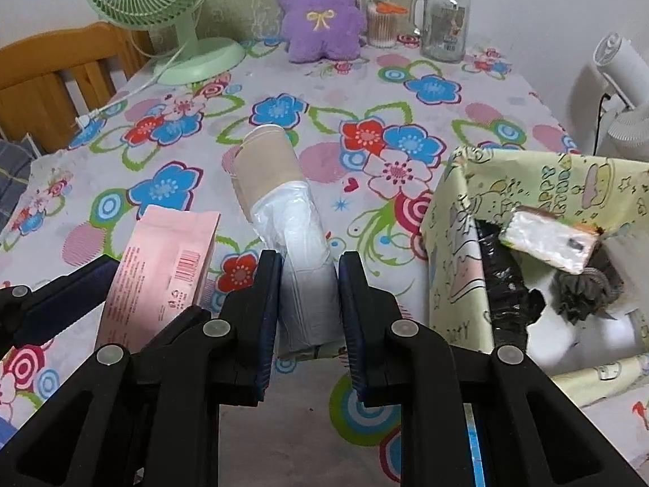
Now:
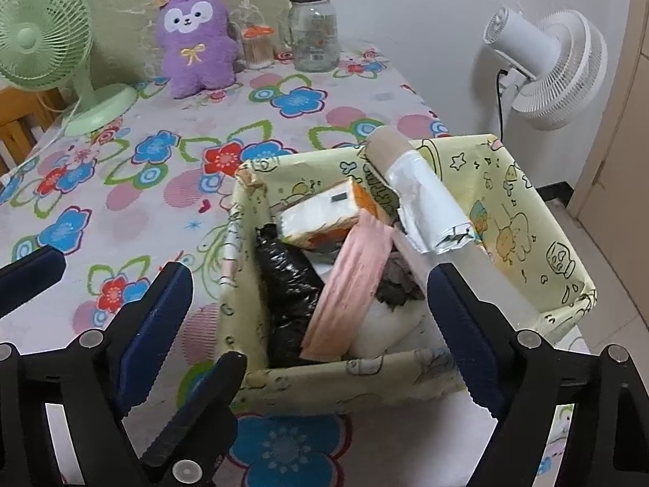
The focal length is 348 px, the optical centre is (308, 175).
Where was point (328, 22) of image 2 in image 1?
[460, 13]
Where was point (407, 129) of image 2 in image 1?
[543, 139]
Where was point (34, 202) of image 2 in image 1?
[122, 150]
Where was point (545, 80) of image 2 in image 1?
[643, 112]
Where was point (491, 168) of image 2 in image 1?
[647, 195]
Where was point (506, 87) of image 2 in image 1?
[607, 111]
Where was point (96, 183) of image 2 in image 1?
[205, 139]
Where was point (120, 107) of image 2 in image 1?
[226, 62]
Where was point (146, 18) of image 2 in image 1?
out of view
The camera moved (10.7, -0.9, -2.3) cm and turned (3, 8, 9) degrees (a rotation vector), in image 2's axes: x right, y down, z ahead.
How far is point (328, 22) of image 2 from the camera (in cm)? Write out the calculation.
In image 1: (460, 13)
Lens distortion: too large to triangulate
Depth by eye ≈ 53.8 cm
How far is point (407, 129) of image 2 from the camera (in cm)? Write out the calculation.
In image 1: (543, 139)
Lens distortion: too large to triangulate
Depth by eye ≈ 42.5 cm
